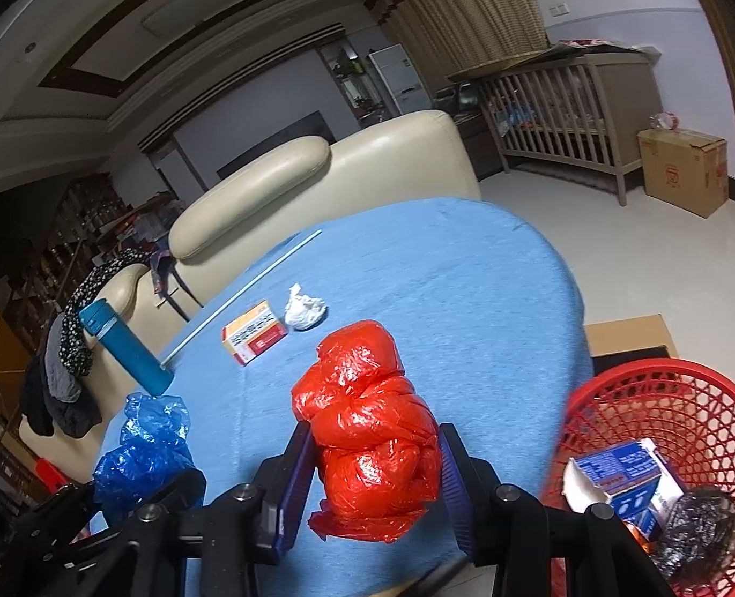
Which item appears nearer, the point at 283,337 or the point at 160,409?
the point at 160,409

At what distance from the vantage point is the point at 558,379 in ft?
0.67

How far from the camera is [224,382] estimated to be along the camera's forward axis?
429mm

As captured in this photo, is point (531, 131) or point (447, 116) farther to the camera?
point (531, 131)

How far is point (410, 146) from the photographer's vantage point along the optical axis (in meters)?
0.82

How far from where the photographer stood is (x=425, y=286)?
0.38 meters

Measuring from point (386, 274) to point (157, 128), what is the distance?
194.68 inches

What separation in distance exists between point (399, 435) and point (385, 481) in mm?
15

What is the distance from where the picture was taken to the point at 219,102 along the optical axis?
374.0cm

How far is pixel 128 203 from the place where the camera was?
3846mm

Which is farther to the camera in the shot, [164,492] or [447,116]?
[447,116]

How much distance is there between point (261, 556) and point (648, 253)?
158.3 centimetres

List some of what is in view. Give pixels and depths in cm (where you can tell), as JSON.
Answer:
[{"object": "red basket", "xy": [714, 393]}, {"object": "knotted red bag", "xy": [368, 435], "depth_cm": 9.5}, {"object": "dark wad", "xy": [698, 526]}, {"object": "worktop", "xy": [452, 284], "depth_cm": 36.2}, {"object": "blue carton", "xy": [618, 473], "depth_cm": 18.9}]

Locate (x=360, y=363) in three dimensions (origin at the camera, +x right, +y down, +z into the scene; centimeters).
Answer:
(-0.2, 2.2, 11.1)

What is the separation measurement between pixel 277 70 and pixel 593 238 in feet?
14.78

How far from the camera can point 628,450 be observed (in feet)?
0.69

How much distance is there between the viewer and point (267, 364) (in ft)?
1.34

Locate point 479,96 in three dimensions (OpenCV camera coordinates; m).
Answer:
(0.844, -1.593, 2.105)
